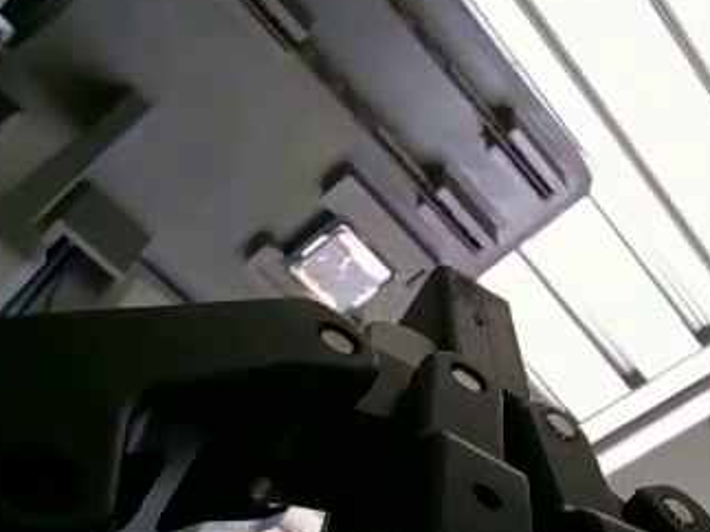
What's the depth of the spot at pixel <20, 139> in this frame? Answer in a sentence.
The spot at pixel <20, 139> appears at a camera distance of 37.0 centimetres.

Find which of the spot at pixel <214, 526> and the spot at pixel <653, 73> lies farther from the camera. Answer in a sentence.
Seen from the camera, of the spot at pixel <214, 526> and the spot at pixel <653, 73> the further one is the spot at pixel <653, 73>.

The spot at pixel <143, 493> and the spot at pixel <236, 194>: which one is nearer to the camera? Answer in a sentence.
Comparing how far the spot at pixel <143, 493> and the spot at pixel <236, 194> are from the camera, the nearer is the spot at pixel <143, 493>.

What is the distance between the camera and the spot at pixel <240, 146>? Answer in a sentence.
The spot at pixel <240, 146> is at a depth of 36.3 centimetres.

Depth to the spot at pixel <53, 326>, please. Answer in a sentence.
The photo places the spot at pixel <53, 326> at a depth of 9.0 centimetres.

